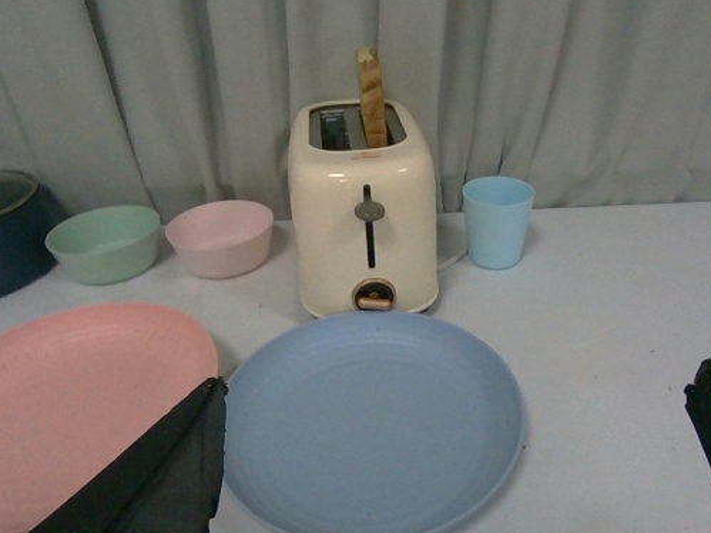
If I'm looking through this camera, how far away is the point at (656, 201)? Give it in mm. 716 mm
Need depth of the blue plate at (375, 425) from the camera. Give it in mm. 434 mm
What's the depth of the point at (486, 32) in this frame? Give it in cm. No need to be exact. 59 cm
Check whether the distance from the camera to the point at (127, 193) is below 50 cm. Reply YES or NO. NO
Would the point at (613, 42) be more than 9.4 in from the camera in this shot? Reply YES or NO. YES
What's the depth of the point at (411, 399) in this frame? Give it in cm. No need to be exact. 45 cm
